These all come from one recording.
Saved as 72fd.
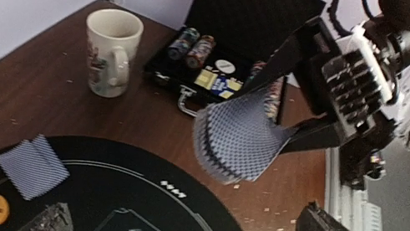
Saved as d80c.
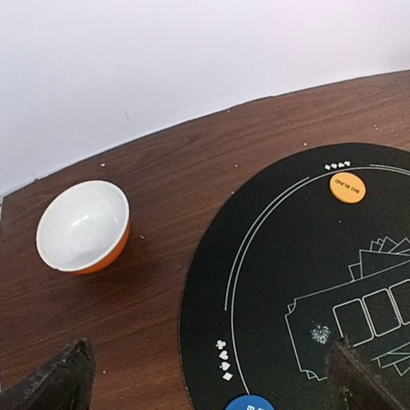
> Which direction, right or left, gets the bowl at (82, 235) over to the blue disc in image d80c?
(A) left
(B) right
B
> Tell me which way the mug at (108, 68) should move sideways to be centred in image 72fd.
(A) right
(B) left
A
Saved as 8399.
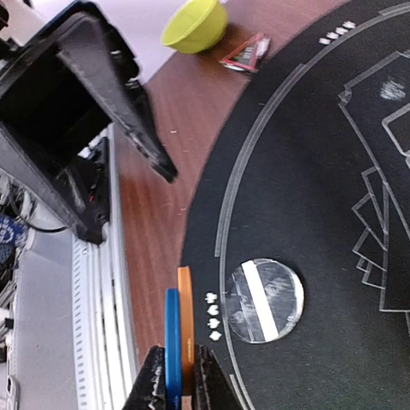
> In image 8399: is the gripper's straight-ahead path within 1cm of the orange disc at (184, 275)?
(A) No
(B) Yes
A
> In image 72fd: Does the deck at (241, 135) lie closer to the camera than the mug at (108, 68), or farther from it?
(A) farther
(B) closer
B
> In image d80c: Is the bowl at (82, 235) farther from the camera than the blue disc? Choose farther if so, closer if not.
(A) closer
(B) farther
B
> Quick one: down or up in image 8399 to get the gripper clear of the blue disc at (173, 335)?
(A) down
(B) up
A
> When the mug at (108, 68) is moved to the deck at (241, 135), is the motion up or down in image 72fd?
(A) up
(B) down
B
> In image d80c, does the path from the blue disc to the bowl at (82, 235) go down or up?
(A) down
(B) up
B
